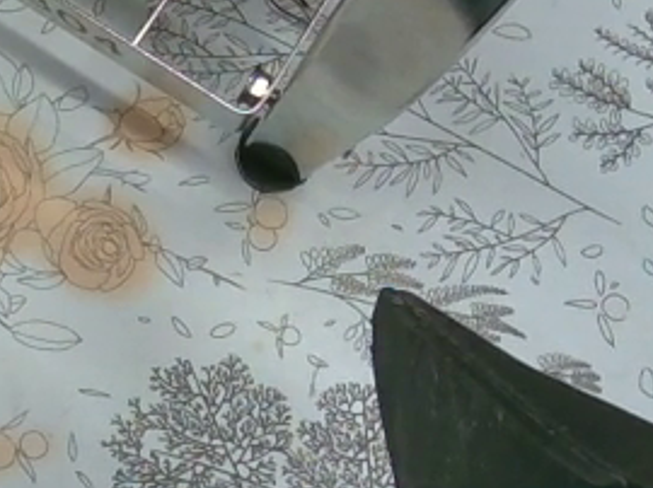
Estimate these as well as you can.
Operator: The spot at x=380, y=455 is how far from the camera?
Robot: Somewhere near 29.0 cm.
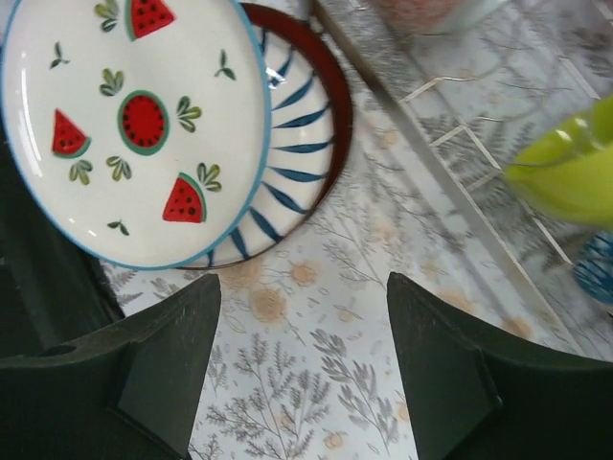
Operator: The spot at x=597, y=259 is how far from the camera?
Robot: Somewhere near 24.2 cm.
